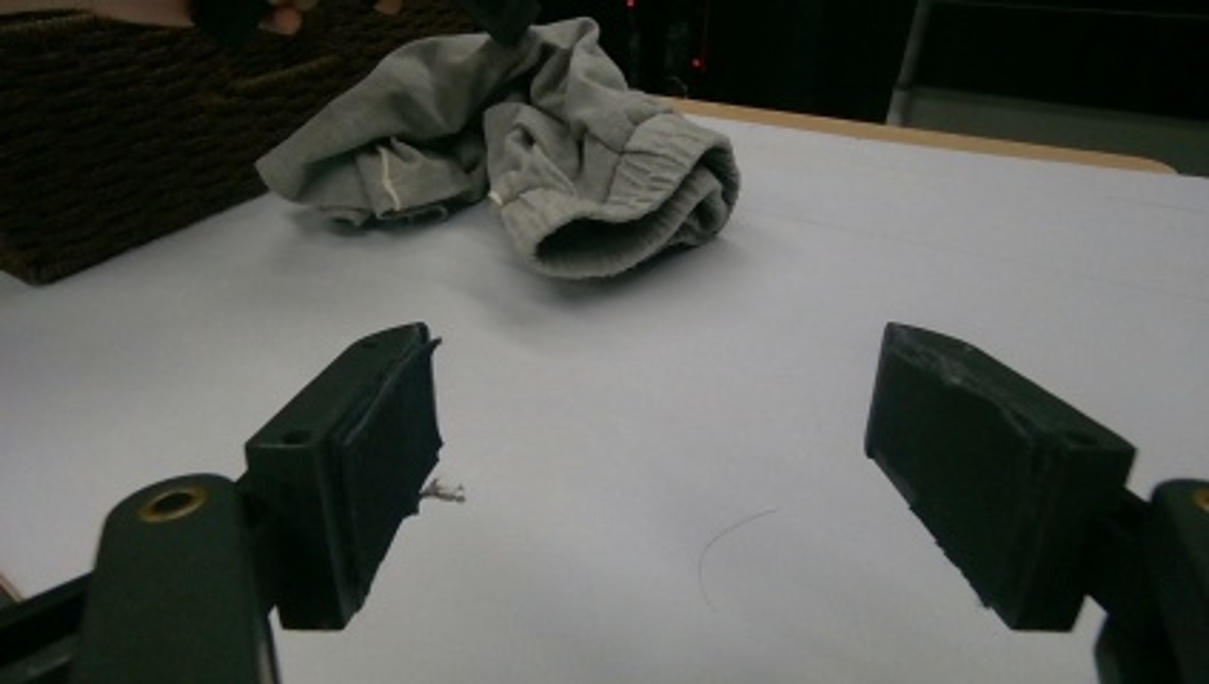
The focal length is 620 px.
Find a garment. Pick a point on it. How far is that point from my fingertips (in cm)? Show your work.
Where the fingertips would meet: at (652, 377), depth ≈ 11.2 cm
Garment: at (477, 121), depth ≈ 37.4 cm
Ahead = object depth - fingertip depth = 37.4 - 11.2 = 26.2 cm
Right of the fingertips ≈ -8.5 cm
Down from the fingertips ≈ -14.0 cm
Distance = √(ahead² + right² + down²) = √(26.2² + (-8.5)² + (-14.0)²) = 30.9 cm
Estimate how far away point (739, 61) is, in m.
1.71
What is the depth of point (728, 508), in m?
0.20
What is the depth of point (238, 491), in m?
0.07
